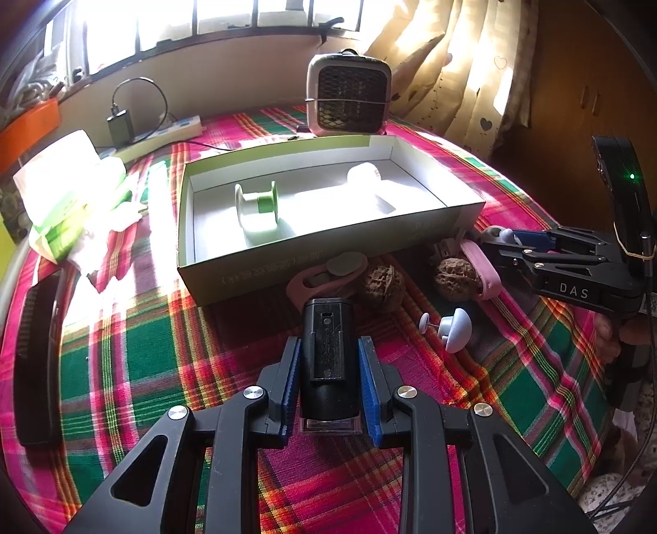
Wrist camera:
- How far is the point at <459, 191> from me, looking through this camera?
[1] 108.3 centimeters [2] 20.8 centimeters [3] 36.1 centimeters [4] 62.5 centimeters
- [2]
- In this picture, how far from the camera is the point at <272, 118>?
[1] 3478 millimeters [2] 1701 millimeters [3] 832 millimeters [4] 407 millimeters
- [4]
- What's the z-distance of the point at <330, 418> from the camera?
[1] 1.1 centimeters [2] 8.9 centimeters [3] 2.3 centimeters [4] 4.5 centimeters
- [2]
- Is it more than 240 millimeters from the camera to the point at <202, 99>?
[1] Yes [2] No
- [1]
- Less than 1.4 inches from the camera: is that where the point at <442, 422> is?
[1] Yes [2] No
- [2]
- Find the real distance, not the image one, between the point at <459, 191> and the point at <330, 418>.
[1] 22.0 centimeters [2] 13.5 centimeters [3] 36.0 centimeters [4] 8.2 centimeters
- [1]
